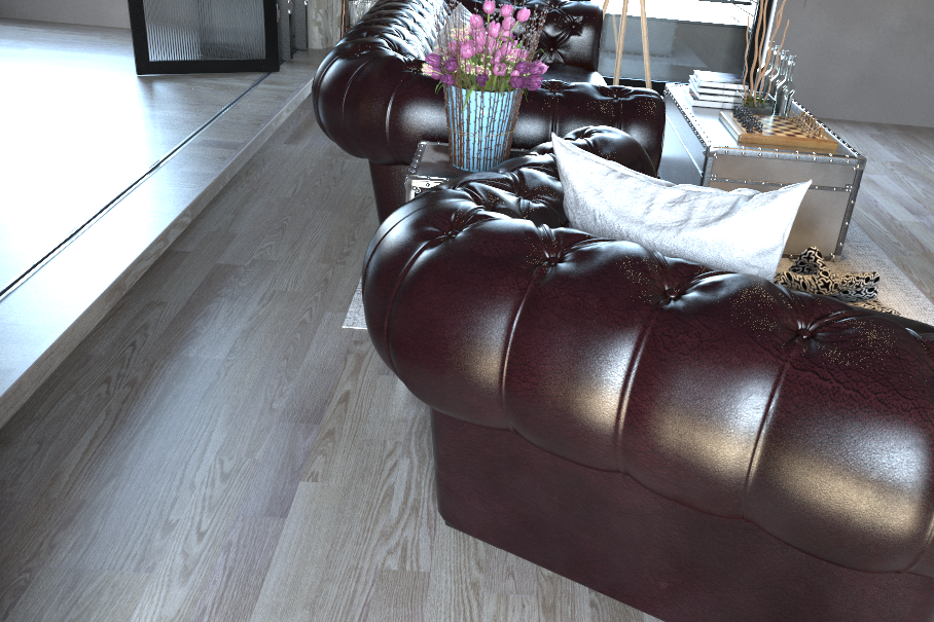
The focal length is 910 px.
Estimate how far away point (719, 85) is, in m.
4.479
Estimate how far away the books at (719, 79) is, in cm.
447.8
